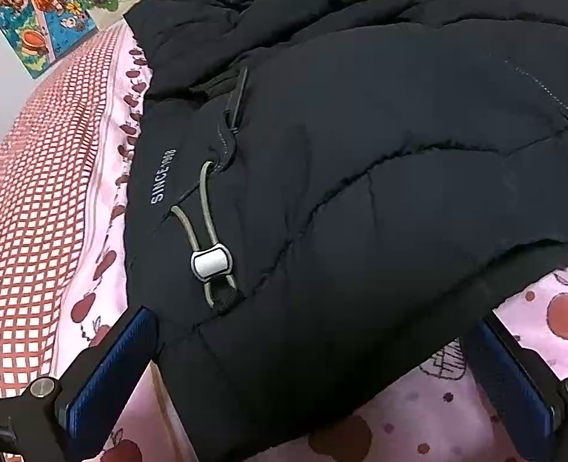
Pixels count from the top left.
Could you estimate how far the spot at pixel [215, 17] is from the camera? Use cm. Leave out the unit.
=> 37.7
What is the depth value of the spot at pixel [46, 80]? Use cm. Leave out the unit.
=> 37.8
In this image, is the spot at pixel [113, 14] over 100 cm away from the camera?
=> no
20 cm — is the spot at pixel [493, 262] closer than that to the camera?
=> yes
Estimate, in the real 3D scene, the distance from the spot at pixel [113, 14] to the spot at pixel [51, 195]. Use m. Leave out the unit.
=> 0.741
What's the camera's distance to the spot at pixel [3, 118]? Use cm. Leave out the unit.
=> 81.9
